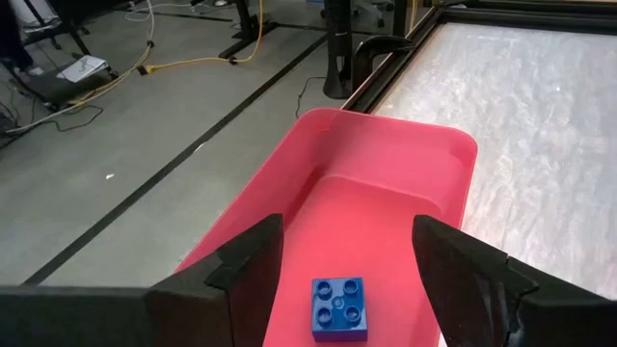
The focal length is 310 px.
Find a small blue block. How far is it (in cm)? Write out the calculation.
Location: (339, 311)
Edge pixels: (312, 310), (364, 309)
Apparent size = √((364 − 312)² + (310 − 309)²) = 52 px
Physical size ≈ 3.1 cm
Depth = focal length × physical size / apparent size = 310 × 3.1 / 52 = 18.5 cm
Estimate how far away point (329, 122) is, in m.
0.256
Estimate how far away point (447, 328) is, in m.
0.082
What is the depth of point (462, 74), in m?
0.386
